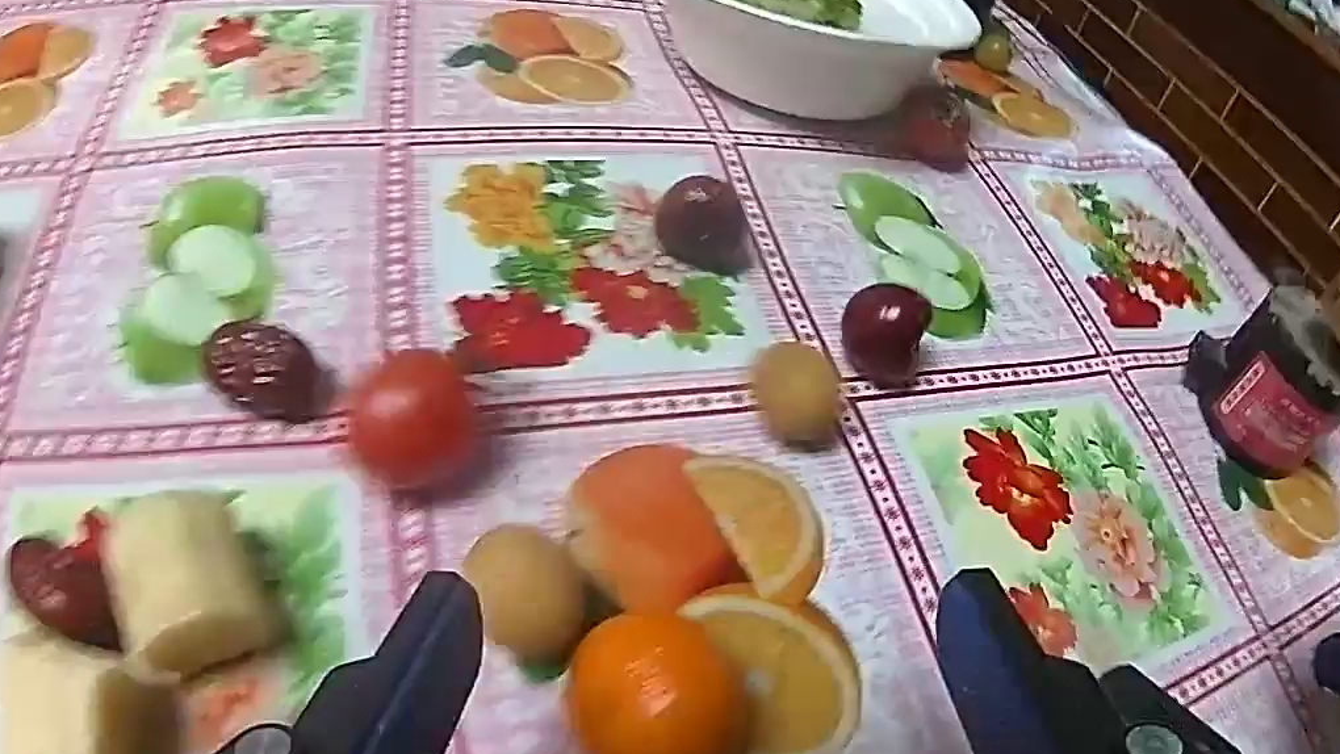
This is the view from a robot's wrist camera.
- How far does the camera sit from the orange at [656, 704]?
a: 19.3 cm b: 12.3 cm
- b
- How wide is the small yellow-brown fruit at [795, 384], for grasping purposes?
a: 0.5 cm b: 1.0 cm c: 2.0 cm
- c
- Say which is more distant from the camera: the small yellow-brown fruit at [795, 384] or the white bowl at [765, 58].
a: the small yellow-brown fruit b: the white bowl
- b
